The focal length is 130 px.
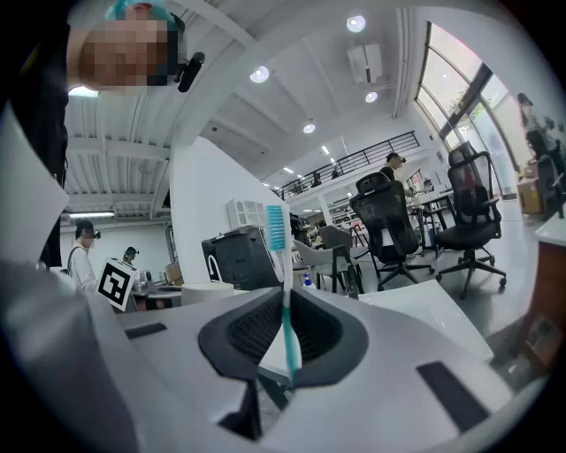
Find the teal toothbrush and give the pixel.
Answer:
(286, 304)

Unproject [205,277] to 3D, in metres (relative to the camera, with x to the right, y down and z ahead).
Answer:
(-0.911, 0.609, 1.304)

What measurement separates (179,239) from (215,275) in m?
0.586

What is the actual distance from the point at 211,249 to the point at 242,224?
4.383ft

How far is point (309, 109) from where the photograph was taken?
482.6 centimetres

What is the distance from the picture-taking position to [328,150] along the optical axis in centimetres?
619.3

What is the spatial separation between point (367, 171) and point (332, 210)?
8.073ft

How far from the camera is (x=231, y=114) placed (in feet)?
14.345

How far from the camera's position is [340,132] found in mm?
5268

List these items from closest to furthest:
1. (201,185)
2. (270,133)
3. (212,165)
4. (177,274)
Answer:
1. (177,274)
2. (201,185)
3. (212,165)
4. (270,133)

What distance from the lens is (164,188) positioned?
2.198 m

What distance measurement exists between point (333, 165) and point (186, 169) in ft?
20.949

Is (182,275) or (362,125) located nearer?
(182,275)

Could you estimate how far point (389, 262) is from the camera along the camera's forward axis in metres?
1.045

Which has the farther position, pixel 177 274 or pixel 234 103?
pixel 234 103

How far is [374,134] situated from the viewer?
15.352 feet

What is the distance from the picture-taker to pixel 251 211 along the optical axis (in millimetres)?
3164

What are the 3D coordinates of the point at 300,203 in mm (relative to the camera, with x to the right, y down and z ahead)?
(688, -988, 6773)
